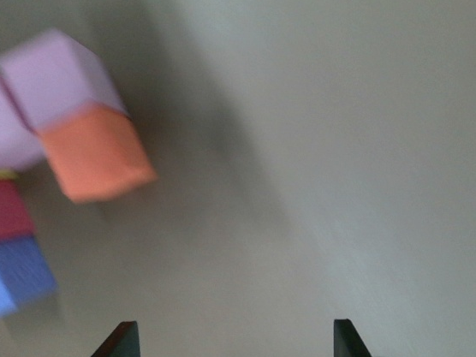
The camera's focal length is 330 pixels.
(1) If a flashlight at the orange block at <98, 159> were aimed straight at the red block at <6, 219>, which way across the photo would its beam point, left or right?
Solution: left
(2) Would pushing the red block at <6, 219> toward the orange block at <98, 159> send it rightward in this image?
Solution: yes
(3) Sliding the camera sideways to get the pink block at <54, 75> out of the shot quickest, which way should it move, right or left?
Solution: right
